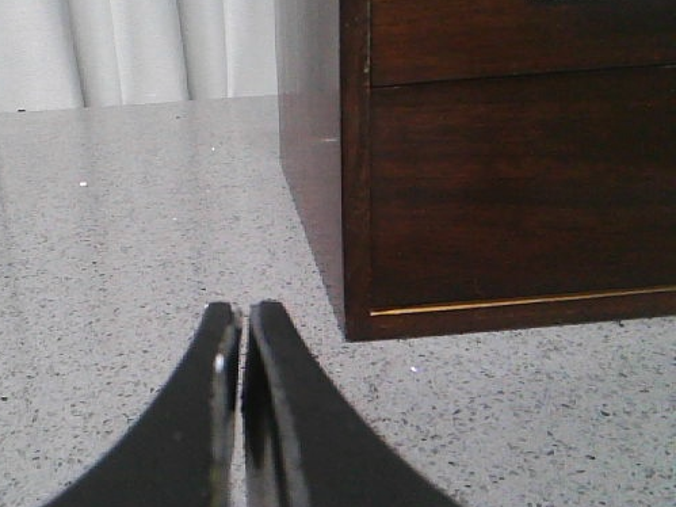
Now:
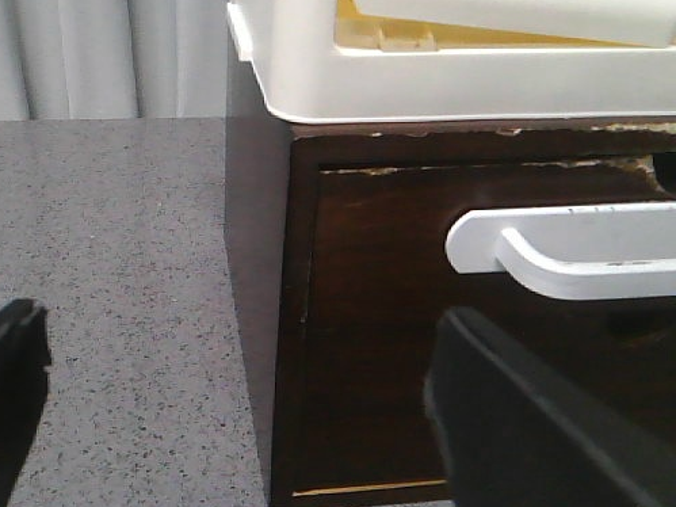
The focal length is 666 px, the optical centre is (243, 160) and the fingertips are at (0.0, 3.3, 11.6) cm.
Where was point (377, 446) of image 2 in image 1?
[461, 247]
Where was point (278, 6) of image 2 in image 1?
out of view
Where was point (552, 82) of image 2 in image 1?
out of view
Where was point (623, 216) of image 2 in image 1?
out of view
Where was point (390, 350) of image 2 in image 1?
[466, 111]
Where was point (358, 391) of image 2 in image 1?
[433, 168]
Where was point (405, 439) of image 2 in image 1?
[493, 239]
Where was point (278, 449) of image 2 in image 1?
[349, 248]
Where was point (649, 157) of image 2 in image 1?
out of view
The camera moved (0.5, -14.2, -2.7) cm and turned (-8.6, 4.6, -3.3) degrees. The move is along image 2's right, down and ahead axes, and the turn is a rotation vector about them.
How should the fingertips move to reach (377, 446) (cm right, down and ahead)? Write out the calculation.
In image 1: (461, 247)
Lens distortion: small
With the camera's turn undone = (461, 247) rotated by (8.6, -4.6, 3.3) degrees = (399, 156)
Parallax in y = 156 - 446 = -290 px
Pixels from centre = 156 - 160 = -4 px
Depth = (focal length * move down - pixels from centre * move ahead) / parallax = (666 * (-14.2) - (-4) * (-2.7)) / (-290) = (-9457.2 - 10.8) / (-290) = -9468 / (-290) = 32.6 cm
Right of the camera ≈ 6.5 cm
Down from the camera ≈ 13.9 cm
From the fingertips = (right, down, depth) - fingertips = (6.5, 13.9, 32.6) - (0.0, 3.3, 11.6) = (6.5, 10.6, 21.0) cm
Between the fingers? no
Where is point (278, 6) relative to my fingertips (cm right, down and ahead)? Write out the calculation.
In image 1: out of view, so can't triangulate
Depth ≈ 25.1 cm
Right of the camera = (x - centre x) * depth / focal length = (278 - 243) * 25.1 / 666 = 1.3 cm
Down from the camera = (y - centre y) * depth / focal length = (6 - 160) * 25.1 / 666 = -5.8 cm
From the fingertips = (right, down, depth) - fingertips = (1.3, -5.8, 25.1) - (0.0, 3.3, 11.6) = (1.3, -9.1, 13.5) cm
Between the fingers? no
